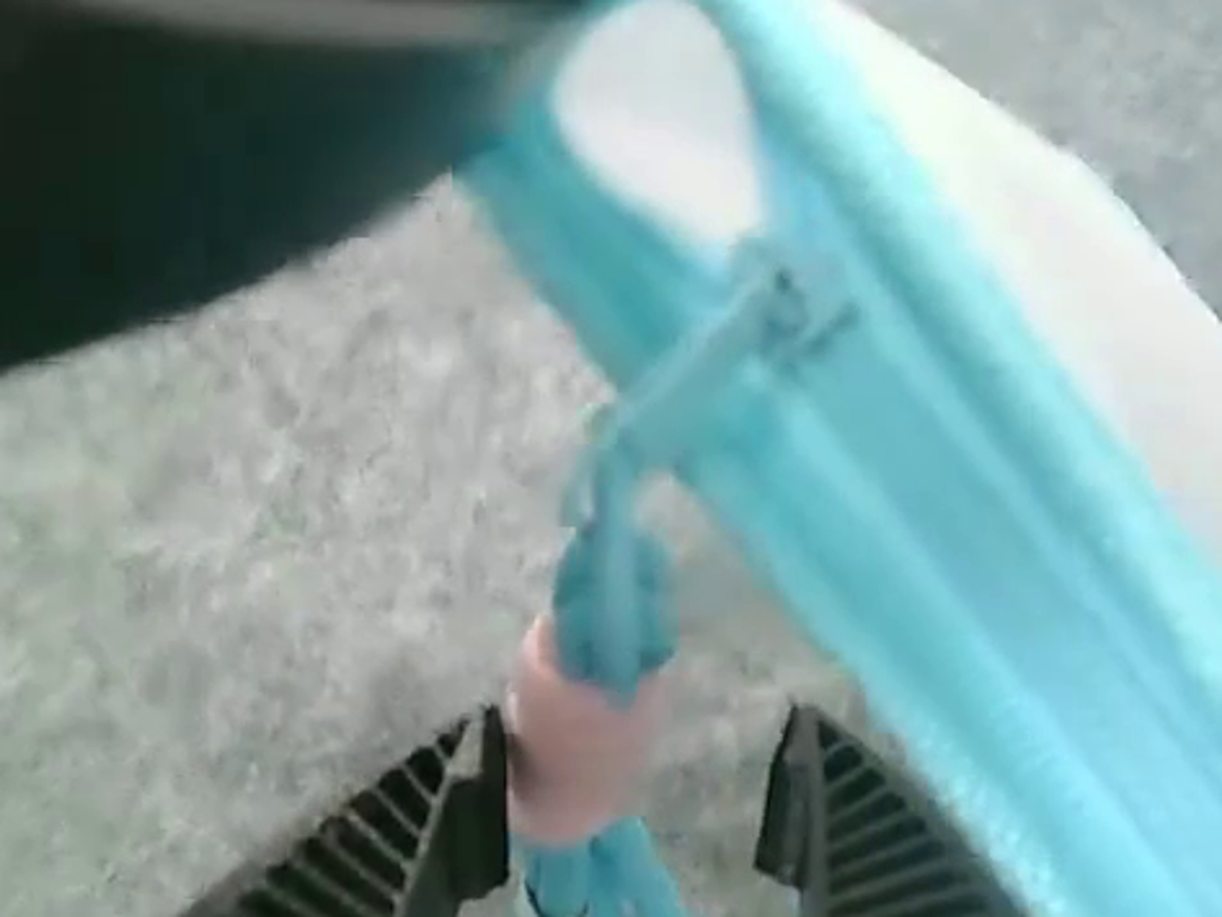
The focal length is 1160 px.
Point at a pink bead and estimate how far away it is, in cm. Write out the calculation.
Position in the image: (579, 760)
Edge pixels: (508, 721), (646, 755)
Size in pixels = √((646 - 508)² + (755 - 721)²) = 142 px
Real size ≈ 1.5 cm
Depth = focal length × real size / size in pixels = 1160 × 1.5 / 142 = 12.3 cm
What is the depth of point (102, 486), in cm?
22.5
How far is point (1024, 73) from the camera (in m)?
0.333
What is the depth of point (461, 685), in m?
0.214
